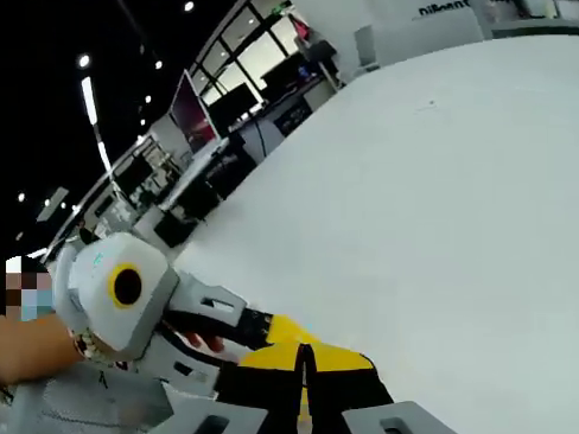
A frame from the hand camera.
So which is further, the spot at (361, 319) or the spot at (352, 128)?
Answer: the spot at (352, 128)
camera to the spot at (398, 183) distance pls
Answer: 29.4 centimeters
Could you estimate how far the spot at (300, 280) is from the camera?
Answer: 27.9 centimeters
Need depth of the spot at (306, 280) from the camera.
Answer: 27.3 centimeters
